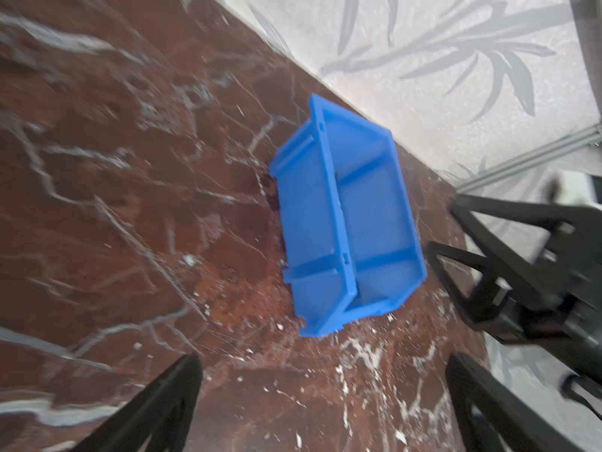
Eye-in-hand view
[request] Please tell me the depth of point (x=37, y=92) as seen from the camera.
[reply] Its depth is about 9.2 inches.
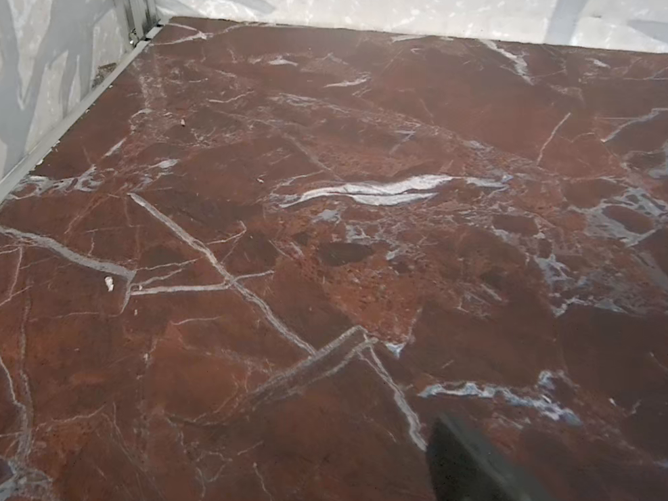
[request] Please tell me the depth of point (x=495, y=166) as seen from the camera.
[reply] Its depth is about 11.6 inches.
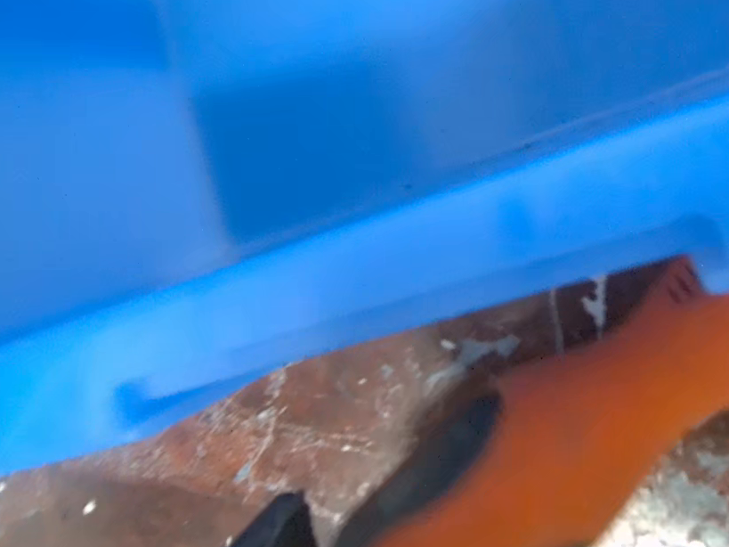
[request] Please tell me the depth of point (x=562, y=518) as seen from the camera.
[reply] Its depth is about 3.5 inches.
